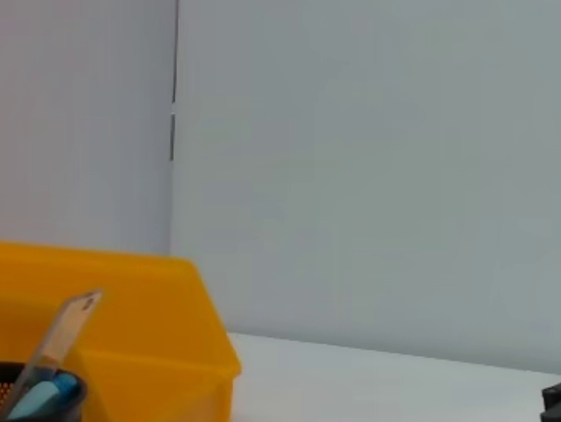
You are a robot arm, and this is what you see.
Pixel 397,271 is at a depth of 0.858 m.
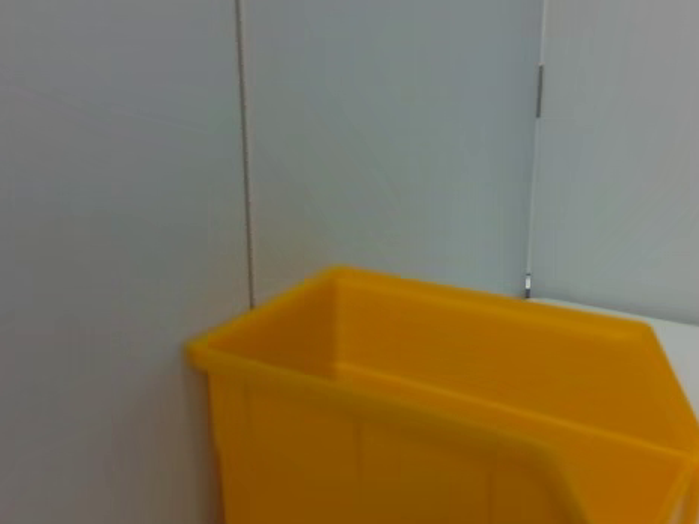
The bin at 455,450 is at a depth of 0.378 m.
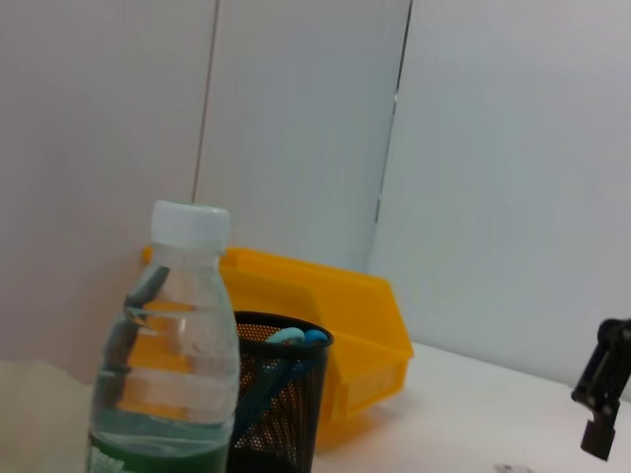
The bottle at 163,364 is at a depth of 0.237 m.
